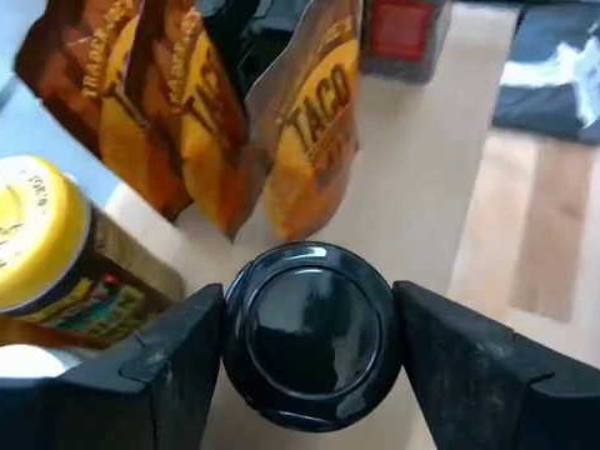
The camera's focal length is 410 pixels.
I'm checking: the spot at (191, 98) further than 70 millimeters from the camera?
Yes.
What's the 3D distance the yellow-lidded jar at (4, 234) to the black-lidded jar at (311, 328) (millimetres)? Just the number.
92
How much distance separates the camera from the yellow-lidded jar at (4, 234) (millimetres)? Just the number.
109
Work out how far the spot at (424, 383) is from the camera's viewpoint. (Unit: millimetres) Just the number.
90
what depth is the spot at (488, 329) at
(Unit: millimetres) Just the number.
76
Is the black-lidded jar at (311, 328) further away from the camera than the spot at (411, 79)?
No.
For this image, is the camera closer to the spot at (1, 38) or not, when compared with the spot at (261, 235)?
No.
